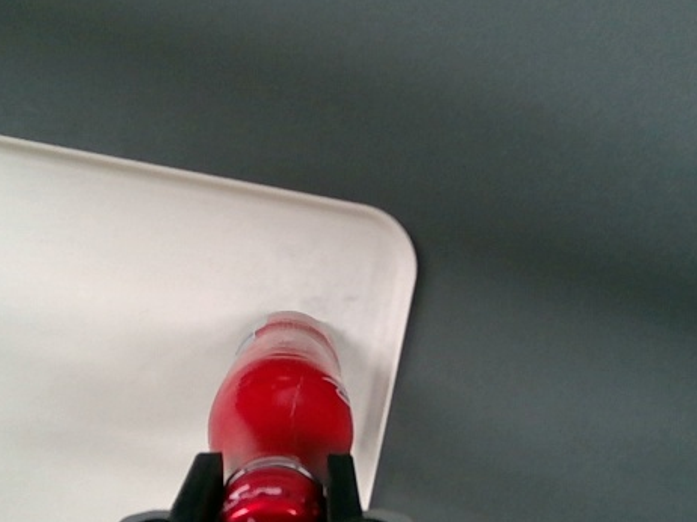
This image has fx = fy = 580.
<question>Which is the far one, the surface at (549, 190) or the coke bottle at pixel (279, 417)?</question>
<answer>the surface at (549, 190)</answer>
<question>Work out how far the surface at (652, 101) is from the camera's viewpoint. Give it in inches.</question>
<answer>~13.4 in</answer>
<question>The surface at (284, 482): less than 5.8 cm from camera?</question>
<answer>nope</answer>
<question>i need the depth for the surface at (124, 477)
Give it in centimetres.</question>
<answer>~31.3 cm</answer>
